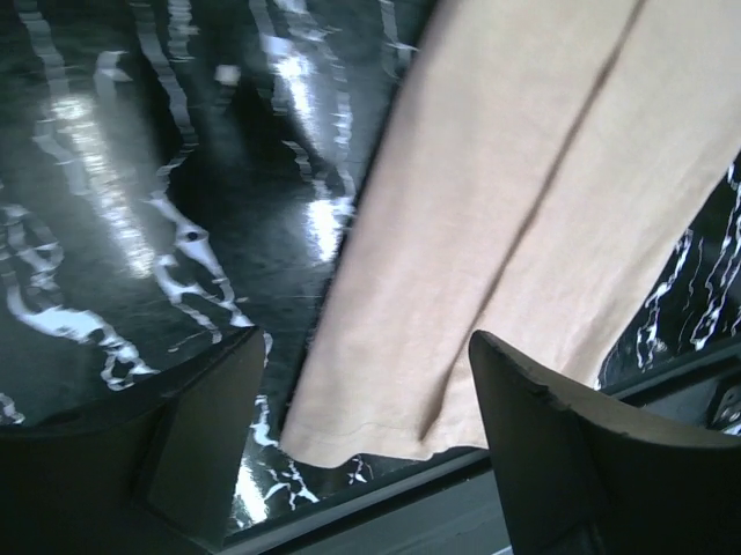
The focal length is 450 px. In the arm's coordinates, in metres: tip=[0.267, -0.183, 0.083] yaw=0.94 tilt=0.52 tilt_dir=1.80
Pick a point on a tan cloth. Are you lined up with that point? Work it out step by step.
Tan cloth: pixel (564, 132)
Spot straight below the gripper: (312, 253)
Error right in the image ~ 0.129 m
Error up in the image ~ 0.050 m
Image right, in the arm's axes = (cos(yaw), sin(yaw)) = (cos(0.94), sin(0.94)) = (0.590, 0.808)
Image up, in the arm's axes = (-sin(yaw), cos(yaw)) = (-0.808, 0.590)
Move = error right * image right + error up * image up = 0.129 * (0.590, 0.808) + 0.050 * (-0.808, 0.590) = (0.036, 0.134) m
Target = tip + move = (0.267, -0.183) + (0.036, 0.134) = (0.303, -0.049) m
Distance to move = sqrt(0.036**2 + 0.134**2) = 0.139 m
Lined up (within 0.02 m)? 0.139 >= 0.02, so no
